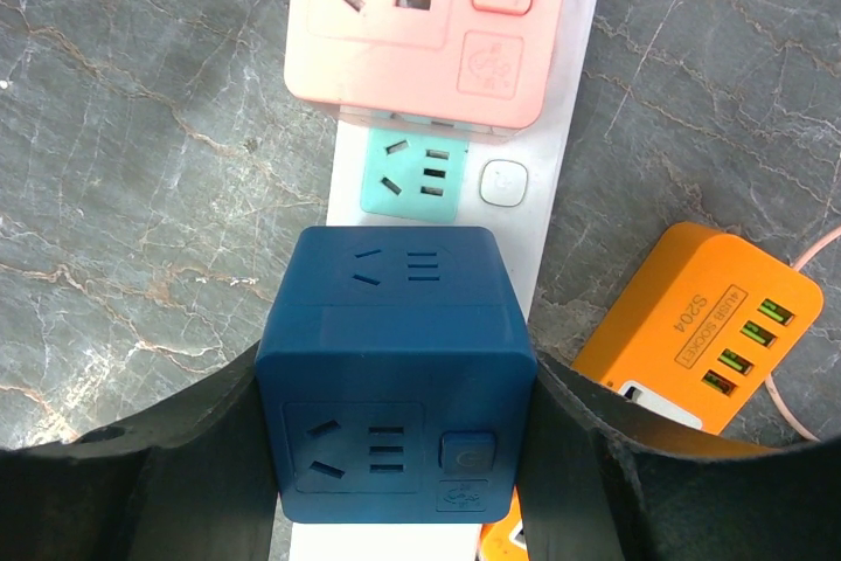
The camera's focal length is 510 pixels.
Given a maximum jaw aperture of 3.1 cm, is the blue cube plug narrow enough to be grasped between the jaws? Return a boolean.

False

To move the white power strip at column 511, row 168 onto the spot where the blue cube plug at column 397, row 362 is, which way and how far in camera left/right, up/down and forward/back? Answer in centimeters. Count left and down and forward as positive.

[3.7, 5.5, -6.6]

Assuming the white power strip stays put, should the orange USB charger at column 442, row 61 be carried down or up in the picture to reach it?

down

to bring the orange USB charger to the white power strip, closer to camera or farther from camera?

farther

